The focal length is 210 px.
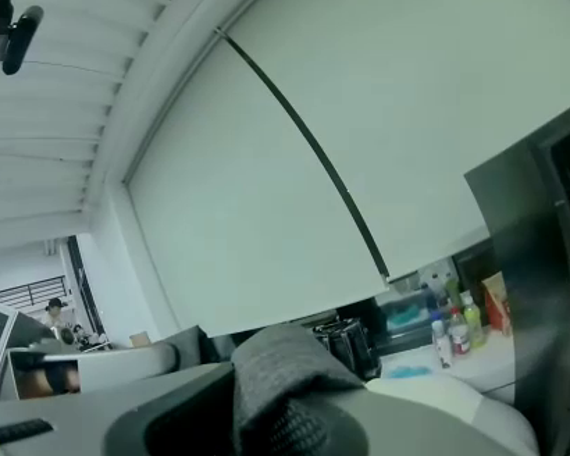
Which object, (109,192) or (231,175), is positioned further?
(109,192)

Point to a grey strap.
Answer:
[278, 371]

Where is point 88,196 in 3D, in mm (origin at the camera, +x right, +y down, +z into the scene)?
(-2329, -473, 1878)

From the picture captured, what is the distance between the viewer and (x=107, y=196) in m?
1.691

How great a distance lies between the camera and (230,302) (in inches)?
50.00

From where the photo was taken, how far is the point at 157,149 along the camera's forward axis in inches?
59.38

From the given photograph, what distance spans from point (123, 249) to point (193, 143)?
1.221 metres

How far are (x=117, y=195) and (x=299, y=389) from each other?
2406 mm

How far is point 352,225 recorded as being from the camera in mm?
912

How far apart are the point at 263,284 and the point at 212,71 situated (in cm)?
138.9

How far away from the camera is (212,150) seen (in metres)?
1.231

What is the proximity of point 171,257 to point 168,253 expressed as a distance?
0.175ft

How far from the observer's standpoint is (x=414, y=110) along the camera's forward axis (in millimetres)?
759

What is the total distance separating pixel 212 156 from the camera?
1.235m

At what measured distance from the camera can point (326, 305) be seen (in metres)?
0.982

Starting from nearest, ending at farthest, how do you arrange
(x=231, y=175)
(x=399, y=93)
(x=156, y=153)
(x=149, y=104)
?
1. (x=399, y=93)
2. (x=231, y=175)
3. (x=149, y=104)
4. (x=156, y=153)

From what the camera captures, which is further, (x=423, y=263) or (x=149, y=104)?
(x=149, y=104)

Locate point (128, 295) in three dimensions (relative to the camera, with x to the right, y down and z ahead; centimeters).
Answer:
(-156.4, 65.6, 167.2)
